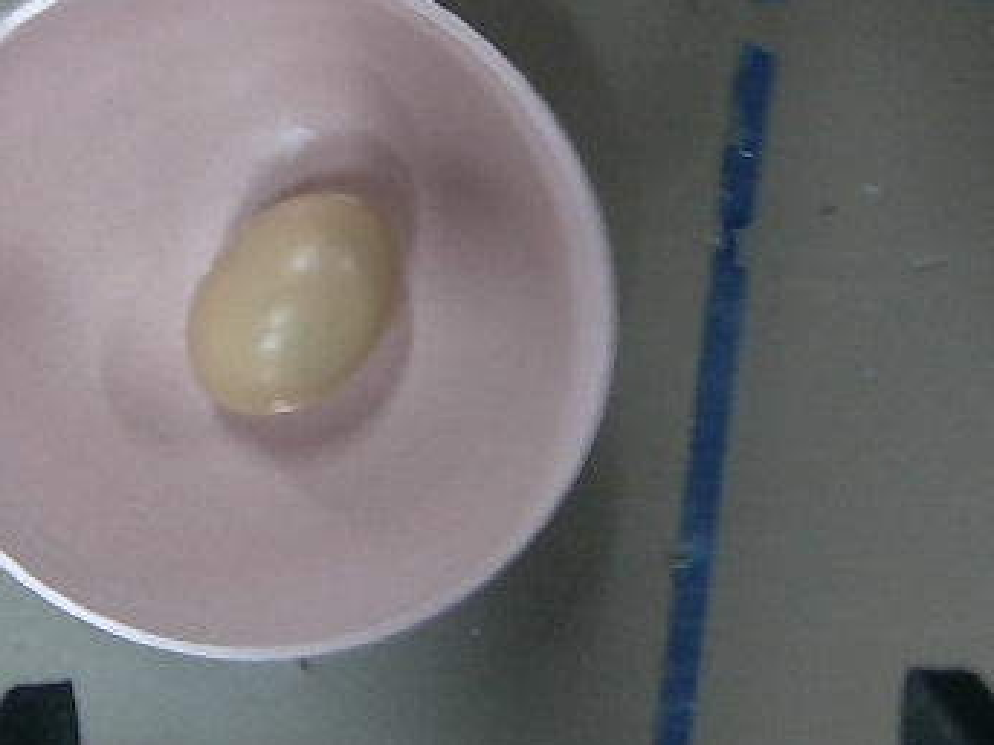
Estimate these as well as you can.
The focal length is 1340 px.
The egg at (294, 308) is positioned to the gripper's left.
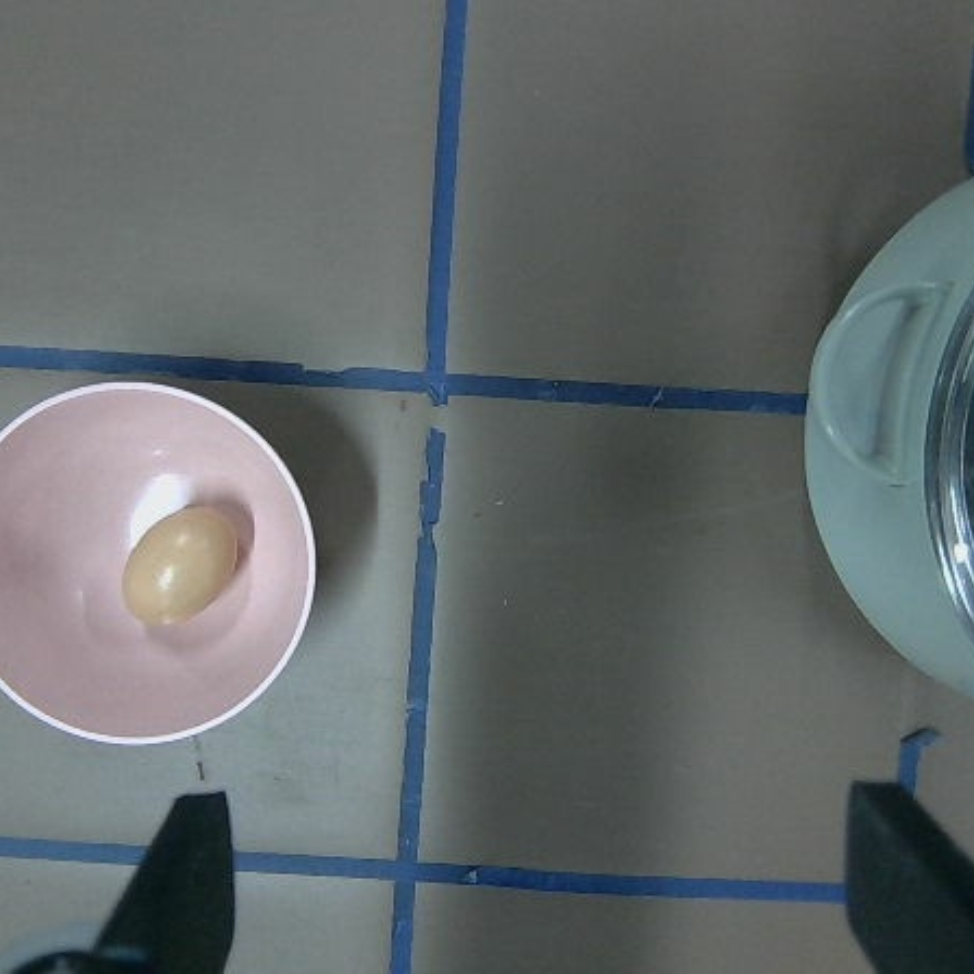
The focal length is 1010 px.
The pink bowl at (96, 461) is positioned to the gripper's left.
